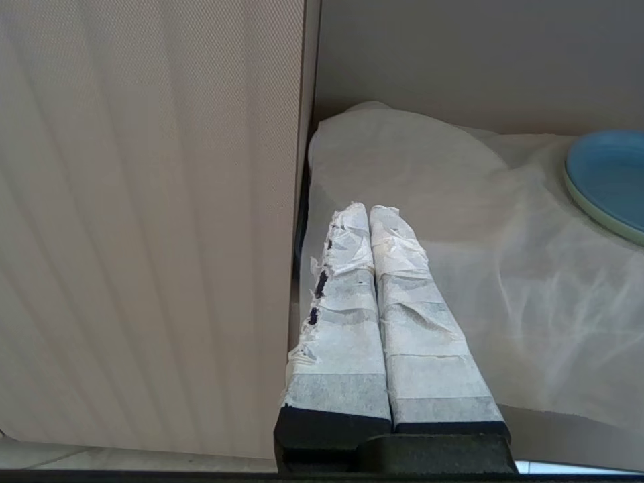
Input: Am I right that pixel (558, 296) is closer to the camera than pixel (389, 83), or not?
Output: Yes
Input: Am I right that pixel (602, 223) is closer to the camera than pixel (37, 274), or not?
Output: No
Input: Am I right that pixel (249, 350) is closer to the camera than pixel (202, 410), or not?
Output: Yes
Input: How far is pixel (181, 249) from me, looking through this camera? Tell me briefly.
Output: 35.5 cm from the camera.
Input: need distance pixel (181, 249) to pixel (558, 296)
Tell me briefly.
Output: ~35.2 cm
Input: Measure how far pixel (202, 410) and pixel (249, 350) are from each other. Answer in a sentence.
Output: It's about 16.1 cm.
